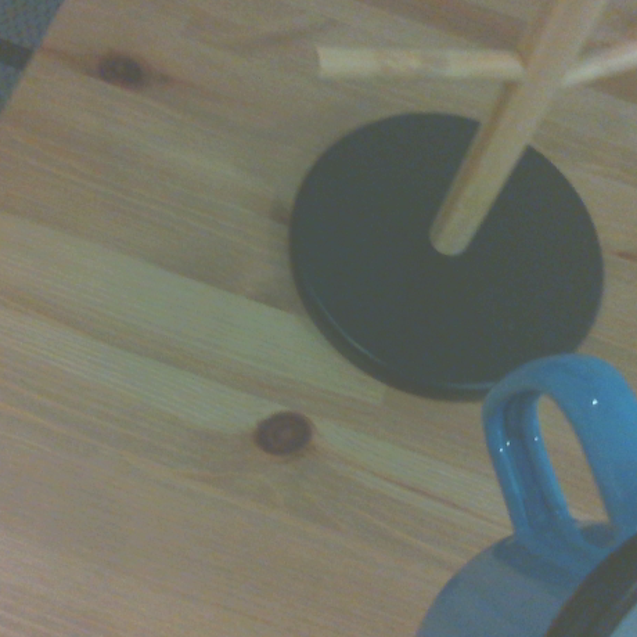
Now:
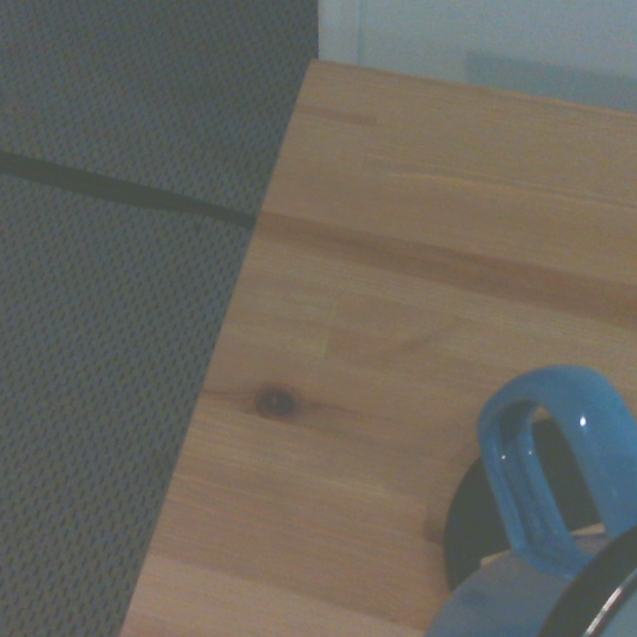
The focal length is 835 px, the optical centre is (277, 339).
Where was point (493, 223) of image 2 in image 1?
out of view
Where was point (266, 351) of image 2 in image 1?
[119, 21]
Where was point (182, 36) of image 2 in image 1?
out of view
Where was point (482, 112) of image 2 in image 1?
out of view
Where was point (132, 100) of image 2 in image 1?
out of view
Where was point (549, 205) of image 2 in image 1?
out of view
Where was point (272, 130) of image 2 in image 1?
hidden
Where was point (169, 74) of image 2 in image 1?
out of view
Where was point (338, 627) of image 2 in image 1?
[163, 287]
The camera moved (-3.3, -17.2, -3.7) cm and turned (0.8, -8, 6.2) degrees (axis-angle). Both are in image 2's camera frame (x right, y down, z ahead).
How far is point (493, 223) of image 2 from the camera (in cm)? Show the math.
Same point in image 1: out of view, so can't triangulate
Depth ≈ 54.9 cm
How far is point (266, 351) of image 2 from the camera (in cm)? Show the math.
Same point in image 1: (119, 21)
Lens distortion: small
Corrected for the turn = (119, 21) rotated by (-0.8, 8, -6.2) degrees = (206, 52)
Disparity in y = 52 - 351 = -299 px
Pixels from centre = 52 - 339 = -287 px
Depth = (focal length × move down - pixels from centre × move ahead) / disparity = (835 × (-17.2) - (-287) × (-3.7)) / (-299) = (-14362 - 1061.9) / (-299) = -15423.9 / (-299) = 51.6 cm
